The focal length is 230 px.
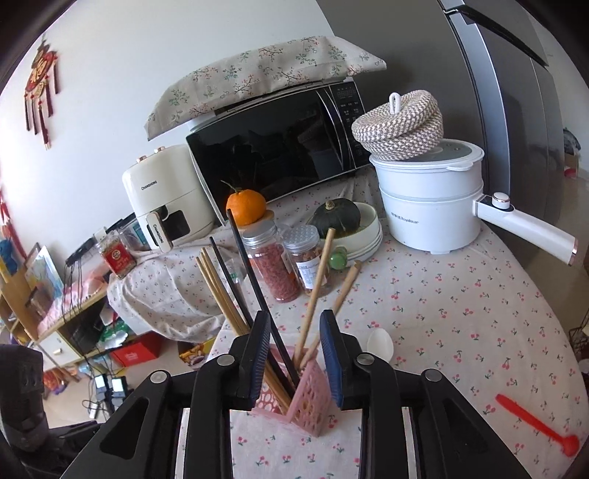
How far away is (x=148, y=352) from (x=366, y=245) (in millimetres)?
994

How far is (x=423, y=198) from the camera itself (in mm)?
317

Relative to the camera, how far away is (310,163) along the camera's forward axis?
536 mm

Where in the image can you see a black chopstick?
[258,291]

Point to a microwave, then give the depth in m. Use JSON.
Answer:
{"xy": [279, 147], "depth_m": 0.500}

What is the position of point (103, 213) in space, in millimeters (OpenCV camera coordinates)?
(-830, -197, 699)

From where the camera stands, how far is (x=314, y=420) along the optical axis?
0.651 feet

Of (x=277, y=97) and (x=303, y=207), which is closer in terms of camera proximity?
(x=277, y=97)

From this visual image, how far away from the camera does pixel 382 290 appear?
362mm

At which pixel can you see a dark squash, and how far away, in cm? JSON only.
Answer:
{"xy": [337, 217], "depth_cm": 41.4}

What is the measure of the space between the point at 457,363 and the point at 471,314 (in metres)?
0.09

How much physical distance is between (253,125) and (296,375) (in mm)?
502

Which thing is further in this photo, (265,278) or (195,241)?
(195,241)

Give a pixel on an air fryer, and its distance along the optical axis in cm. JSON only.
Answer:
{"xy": [165, 198], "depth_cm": 53.0}

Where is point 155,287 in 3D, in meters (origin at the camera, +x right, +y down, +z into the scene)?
(-0.417, 0.083, 0.579)

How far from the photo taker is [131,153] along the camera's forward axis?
63.9 centimetres

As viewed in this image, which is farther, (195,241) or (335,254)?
(195,241)

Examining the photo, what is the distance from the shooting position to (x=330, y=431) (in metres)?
0.20

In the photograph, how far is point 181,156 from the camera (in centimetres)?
53.1

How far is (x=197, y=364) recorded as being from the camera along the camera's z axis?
65.8 cm

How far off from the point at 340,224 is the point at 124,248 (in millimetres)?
674
